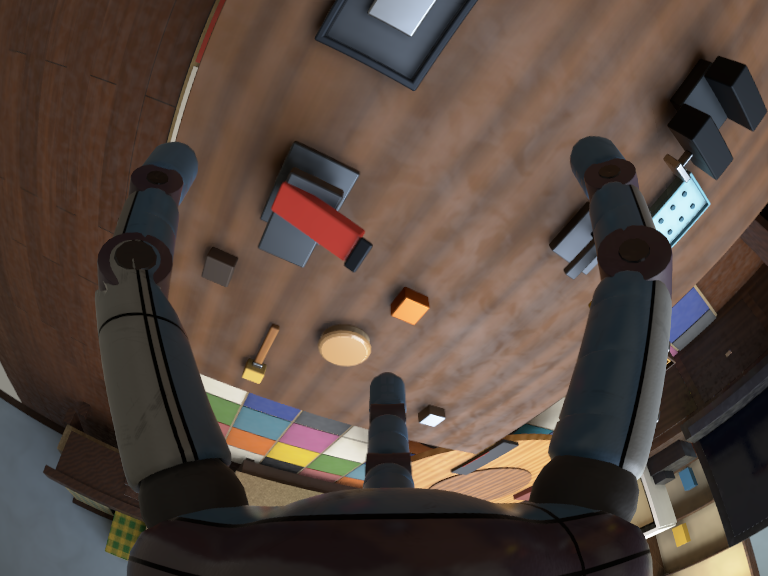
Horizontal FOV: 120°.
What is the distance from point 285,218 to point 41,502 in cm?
428.7

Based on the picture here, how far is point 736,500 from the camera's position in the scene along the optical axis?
3.506 feet

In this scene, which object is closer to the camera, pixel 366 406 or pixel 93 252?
pixel 366 406

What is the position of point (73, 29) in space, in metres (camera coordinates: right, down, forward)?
(-1.051, -0.875, 0.699)

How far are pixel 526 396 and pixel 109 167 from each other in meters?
1.488

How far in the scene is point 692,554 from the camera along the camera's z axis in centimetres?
171.4

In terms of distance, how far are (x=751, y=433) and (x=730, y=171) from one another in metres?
2.068

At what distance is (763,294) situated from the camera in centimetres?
129.2

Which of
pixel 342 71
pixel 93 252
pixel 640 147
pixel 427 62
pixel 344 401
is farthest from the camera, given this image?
pixel 93 252

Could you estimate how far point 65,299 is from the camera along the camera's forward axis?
1.482 m

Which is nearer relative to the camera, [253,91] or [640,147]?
[253,91]

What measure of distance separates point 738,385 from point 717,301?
0.534 metres

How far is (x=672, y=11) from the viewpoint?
0.177 m

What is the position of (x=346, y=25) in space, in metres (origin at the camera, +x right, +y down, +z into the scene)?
(-0.026, -0.181, 0.208)

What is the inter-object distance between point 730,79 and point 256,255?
1.515 feet

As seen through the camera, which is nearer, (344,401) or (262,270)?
(262,270)

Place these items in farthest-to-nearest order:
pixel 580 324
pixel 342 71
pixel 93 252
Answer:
pixel 93 252
pixel 580 324
pixel 342 71

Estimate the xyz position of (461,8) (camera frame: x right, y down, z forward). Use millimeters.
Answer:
(51, -186, 191)

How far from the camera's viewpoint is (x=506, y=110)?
25.4 centimetres

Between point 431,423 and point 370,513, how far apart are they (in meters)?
0.524

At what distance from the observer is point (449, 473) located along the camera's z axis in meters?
1.638

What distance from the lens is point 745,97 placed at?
0.551 ft

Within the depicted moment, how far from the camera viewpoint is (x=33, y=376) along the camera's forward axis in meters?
2.053
